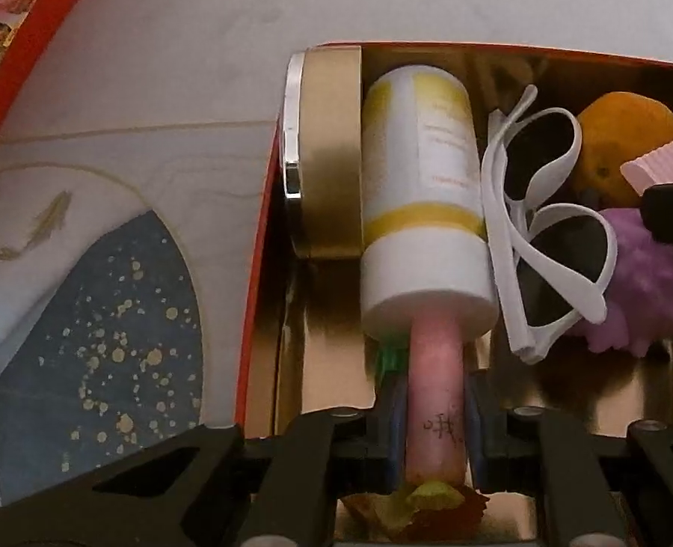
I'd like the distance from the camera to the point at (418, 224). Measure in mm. 171
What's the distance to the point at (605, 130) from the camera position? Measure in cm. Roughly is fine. 18
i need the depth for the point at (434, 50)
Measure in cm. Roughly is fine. 21
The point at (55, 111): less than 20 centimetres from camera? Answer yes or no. No.
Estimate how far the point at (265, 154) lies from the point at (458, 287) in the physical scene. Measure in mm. 137
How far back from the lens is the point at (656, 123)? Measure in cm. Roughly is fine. 18
